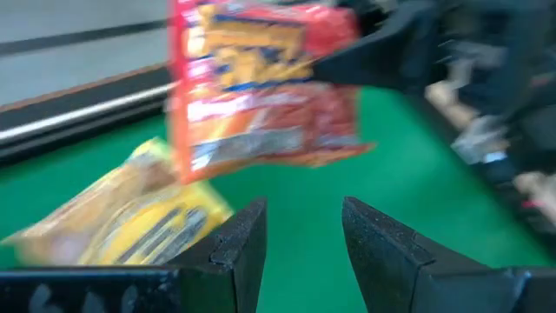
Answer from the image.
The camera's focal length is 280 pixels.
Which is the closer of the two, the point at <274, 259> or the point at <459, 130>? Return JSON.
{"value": "point at <274, 259>"}
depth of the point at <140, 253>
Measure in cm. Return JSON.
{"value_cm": 24.2}
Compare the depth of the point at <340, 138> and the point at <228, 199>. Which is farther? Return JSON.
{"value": "point at <228, 199>"}
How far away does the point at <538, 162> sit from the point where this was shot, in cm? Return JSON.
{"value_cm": 43.8}
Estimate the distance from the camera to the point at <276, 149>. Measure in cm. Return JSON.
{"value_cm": 18.0}
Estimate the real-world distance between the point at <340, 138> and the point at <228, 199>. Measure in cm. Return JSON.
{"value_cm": 18.2}
